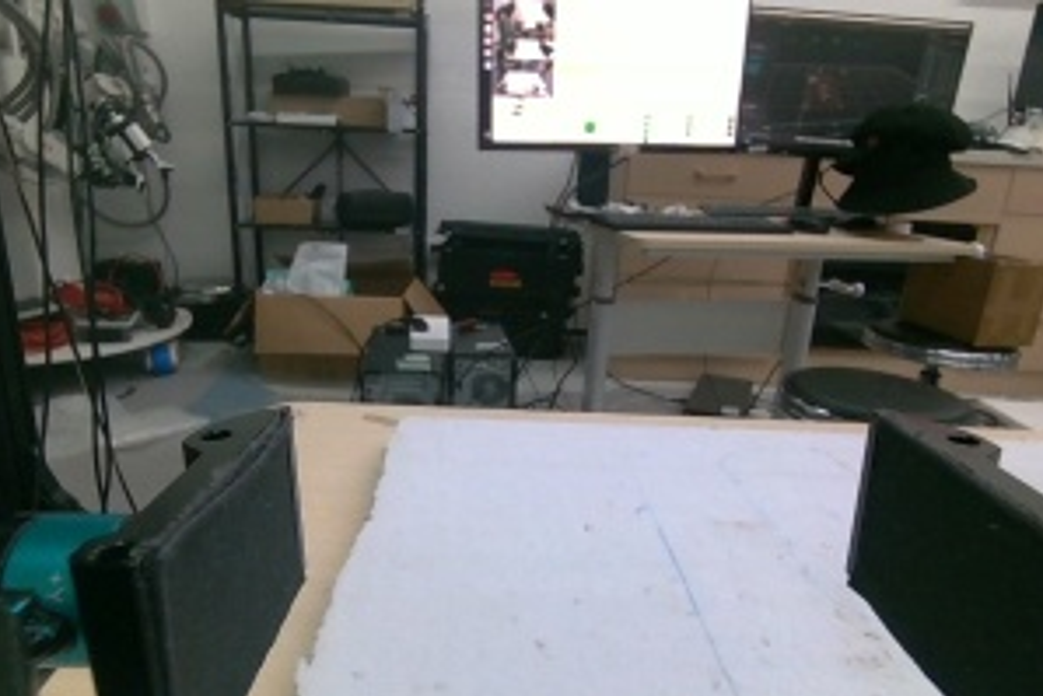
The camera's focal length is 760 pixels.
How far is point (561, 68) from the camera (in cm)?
164.9
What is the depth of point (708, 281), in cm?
256.4
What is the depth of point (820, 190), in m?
2.126
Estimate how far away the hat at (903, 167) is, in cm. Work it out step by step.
Actual size ≈ 21.2 cm
Opposite edges: (899, 107), (907, 212)
Size in the image = √((907 − 899)² + (212 − 107)²) = 105 px
Distance = focal length × actual size / size in the image = 760 × 21.2 / 105 = 153.4 cm
